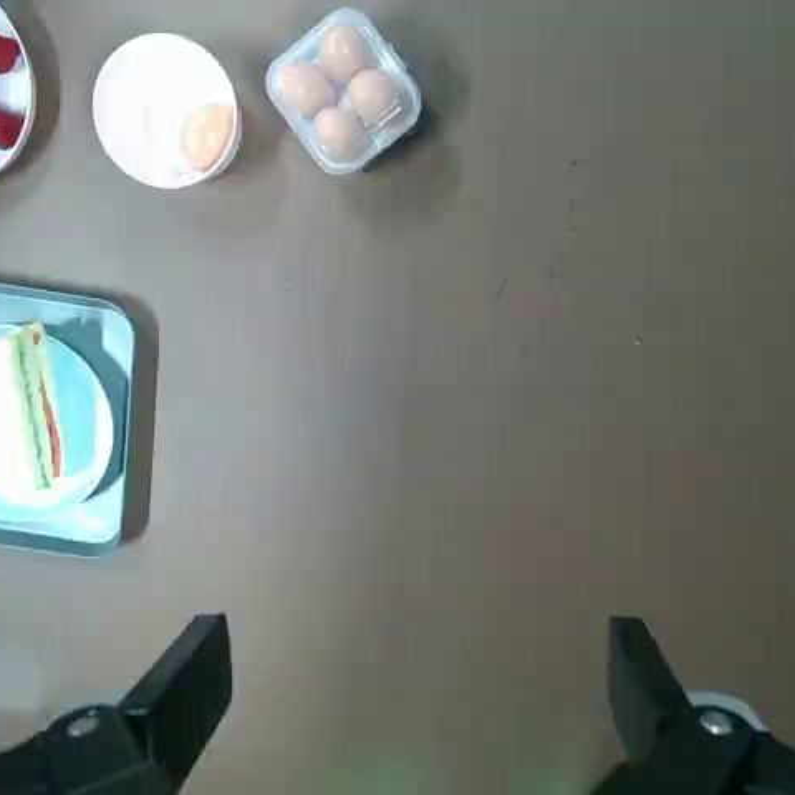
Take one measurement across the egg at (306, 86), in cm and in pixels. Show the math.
Actual span ~ 3.6 cm
Opposite edges: (287, 104), (322, 73)
Apparent span = sqrt((322 - 287)**2 + (104 - 73)**2) = 47 px
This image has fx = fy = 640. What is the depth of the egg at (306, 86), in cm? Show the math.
Depth = focal length * actual span / apparent span = 640 * 3.6 / 47 = 49.0 cm
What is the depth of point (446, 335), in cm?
58.8
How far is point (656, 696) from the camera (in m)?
0.107
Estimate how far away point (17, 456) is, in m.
0.577
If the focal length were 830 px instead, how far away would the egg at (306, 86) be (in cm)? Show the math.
Depth = focal length * actual span / apparent span = 830 * 3.6 / 47 = 63.6 cm
